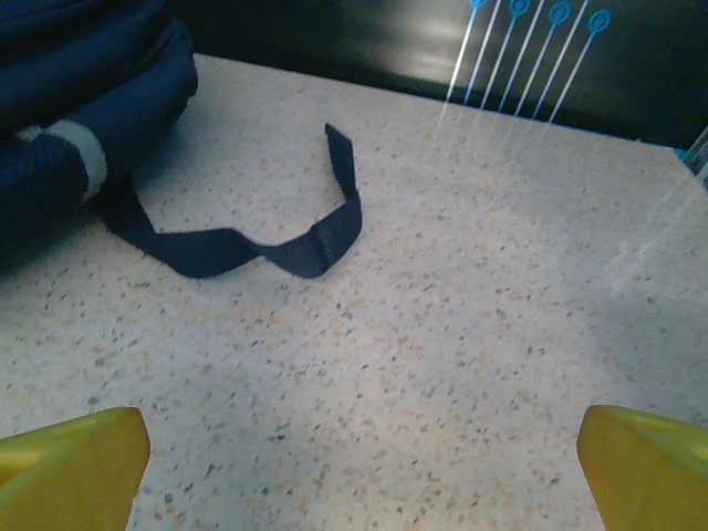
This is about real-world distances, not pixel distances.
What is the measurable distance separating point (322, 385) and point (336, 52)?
1.162 ft

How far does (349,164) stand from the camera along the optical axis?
1.009 ft

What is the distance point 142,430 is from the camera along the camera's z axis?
0.093 metres

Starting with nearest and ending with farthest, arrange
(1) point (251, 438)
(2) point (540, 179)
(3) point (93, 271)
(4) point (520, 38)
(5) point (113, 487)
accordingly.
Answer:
1. (5) point (113, 487)
2. (1) point (251, 438)
3. (3) point (93, 271)
4. (2) point (540, 179)
5. (4) point (520, 38)

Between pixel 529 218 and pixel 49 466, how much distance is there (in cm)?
29.8

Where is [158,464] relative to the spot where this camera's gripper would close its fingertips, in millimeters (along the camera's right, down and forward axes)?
(-73, 36, 63)

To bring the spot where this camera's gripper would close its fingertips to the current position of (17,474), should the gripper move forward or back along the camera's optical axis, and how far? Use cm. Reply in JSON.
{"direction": "back", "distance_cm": 2.6}

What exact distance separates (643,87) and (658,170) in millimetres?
94

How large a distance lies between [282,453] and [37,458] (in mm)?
107

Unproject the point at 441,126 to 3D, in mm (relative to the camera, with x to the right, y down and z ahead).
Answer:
(76, -126, 380)

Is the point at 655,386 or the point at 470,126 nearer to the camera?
the point at 655,386

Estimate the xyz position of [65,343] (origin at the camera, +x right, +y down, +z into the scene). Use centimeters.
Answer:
(-12.4, 3.1, 18.3)

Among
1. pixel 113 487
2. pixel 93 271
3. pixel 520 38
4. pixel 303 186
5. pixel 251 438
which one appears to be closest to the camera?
pixel 113 487

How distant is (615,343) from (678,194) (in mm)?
213

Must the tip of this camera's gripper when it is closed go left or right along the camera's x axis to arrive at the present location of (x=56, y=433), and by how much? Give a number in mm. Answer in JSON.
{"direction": "left", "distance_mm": 56}

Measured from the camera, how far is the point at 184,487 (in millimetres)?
152

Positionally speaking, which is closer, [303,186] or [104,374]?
[104,374]

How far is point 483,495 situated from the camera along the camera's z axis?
0.167 metres

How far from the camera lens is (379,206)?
285 mm

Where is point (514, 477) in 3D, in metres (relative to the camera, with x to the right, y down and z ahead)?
(0.064, 0.084, 0.173)

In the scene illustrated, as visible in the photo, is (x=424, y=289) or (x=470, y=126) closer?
(x=424, y=289)

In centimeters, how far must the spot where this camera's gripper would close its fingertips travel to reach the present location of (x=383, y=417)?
9.4

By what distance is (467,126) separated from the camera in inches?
15.30

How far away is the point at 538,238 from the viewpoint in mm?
288

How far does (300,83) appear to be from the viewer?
397 millimetres

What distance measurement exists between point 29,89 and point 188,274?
4.30 inches

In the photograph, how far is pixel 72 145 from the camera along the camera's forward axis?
18.3cm
